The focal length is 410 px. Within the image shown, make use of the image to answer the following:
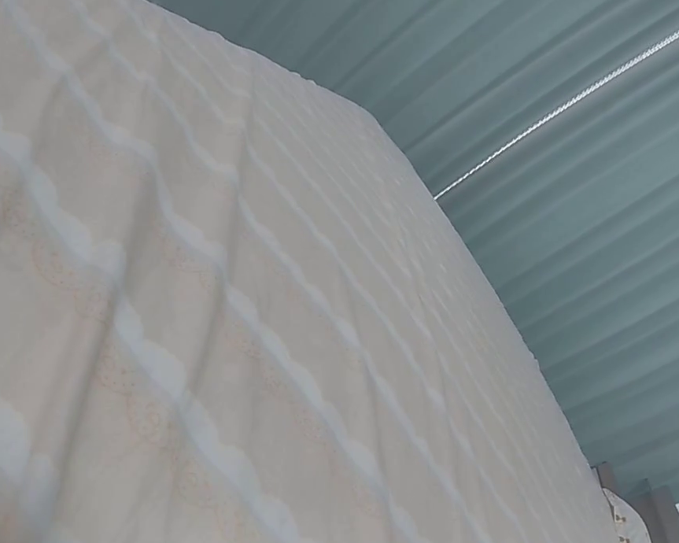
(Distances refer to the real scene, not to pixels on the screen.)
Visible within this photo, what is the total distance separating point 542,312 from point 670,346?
0.55 m

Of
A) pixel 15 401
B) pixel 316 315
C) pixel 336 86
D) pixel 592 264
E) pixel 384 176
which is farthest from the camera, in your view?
pixel 336 86

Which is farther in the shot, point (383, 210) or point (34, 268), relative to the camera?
point (383, 210)

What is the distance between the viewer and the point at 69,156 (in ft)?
0.64

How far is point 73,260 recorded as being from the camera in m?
0.16

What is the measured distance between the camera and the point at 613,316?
4.637 feet

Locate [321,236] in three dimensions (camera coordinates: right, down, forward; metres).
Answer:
(-0.016, -0.032, 0.379)

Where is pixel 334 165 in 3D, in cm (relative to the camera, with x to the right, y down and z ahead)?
(-0.5, -14.4, 57.0)

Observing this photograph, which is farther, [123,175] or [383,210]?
[383,210]

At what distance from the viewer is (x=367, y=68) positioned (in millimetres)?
1569

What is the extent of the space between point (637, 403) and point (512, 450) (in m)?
1.41

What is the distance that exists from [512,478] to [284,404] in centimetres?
38.2

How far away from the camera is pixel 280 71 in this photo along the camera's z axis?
0.72 meters

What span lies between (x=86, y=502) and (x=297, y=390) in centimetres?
13.3

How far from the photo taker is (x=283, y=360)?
228mm

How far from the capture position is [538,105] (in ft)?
4.56

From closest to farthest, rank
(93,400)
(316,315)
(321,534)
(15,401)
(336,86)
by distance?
(15,401), (93,400), (321,534), (316,315), (336,86)

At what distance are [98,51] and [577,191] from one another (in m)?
1.50

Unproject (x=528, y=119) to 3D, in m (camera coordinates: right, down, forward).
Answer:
(0.658, -0.559, 1.410)

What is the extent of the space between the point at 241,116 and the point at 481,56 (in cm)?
133.1

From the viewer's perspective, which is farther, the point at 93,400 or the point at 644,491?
the point at 644,491

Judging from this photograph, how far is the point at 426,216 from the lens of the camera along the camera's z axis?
928 mm

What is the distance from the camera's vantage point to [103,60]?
286 mm
